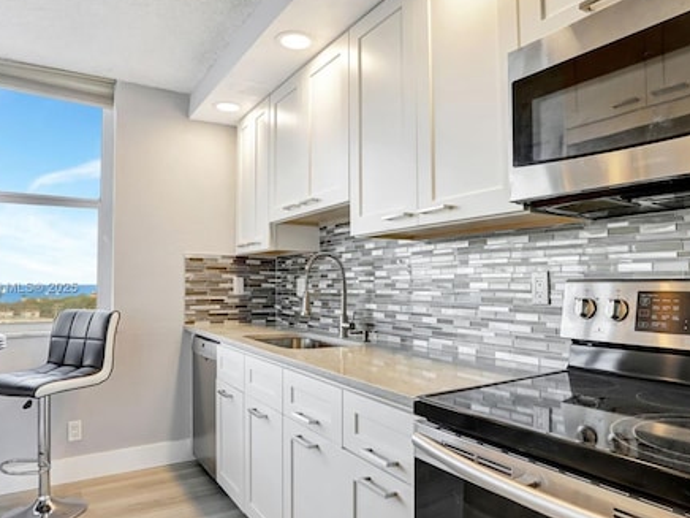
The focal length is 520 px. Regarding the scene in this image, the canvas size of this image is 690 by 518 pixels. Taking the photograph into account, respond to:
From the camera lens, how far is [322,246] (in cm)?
308

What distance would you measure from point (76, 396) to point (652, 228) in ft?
10.4

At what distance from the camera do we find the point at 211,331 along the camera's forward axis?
3.06m

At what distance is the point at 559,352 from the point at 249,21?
79.9 inches

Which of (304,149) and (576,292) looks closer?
(576,292)

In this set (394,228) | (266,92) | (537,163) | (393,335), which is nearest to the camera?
(537,163)

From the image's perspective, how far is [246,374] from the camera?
242cm

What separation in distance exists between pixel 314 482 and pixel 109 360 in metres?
1.55

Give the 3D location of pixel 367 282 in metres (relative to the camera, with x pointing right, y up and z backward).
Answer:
(0.12, -0.12, -2.60)

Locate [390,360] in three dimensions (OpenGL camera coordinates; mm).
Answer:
(169, -376, -1901)

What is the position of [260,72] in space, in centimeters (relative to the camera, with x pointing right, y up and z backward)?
(-42, 93, -272)

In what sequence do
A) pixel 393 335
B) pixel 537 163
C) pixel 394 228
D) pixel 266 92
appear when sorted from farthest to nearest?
pixel 266 92
pixel 393 335
pixel 394 228
pixel 537 163

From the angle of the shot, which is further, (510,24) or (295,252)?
(295,252)

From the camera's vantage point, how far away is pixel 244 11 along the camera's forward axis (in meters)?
2.51

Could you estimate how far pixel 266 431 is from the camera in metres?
2.16

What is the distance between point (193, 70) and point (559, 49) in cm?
247

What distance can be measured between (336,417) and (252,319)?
84.4 inches

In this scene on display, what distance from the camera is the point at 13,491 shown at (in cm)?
300

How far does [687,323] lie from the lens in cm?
119

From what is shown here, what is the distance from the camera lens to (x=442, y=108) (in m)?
1.65

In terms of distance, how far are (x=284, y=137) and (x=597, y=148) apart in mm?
1920

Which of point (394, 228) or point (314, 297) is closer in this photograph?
point (394, 228)

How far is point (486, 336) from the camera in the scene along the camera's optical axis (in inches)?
71.5
